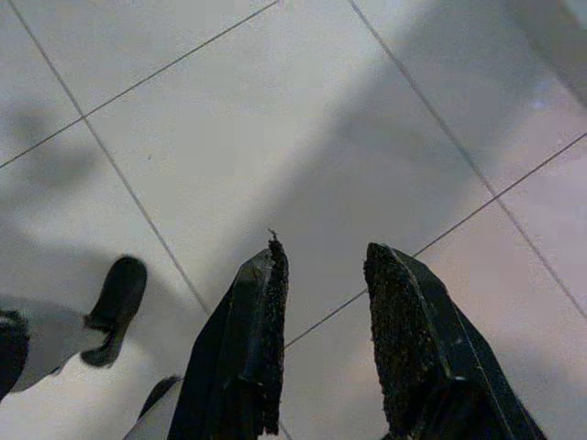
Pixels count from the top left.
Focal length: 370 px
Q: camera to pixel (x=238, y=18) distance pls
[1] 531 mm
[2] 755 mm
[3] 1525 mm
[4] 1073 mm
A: [2]
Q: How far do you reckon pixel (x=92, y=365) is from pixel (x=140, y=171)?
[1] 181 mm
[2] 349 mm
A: [2]
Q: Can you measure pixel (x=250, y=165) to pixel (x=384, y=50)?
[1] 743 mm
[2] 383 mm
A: [2]
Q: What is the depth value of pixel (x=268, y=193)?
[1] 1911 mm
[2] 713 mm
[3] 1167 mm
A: [2]
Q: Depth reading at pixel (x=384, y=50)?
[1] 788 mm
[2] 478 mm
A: [1]
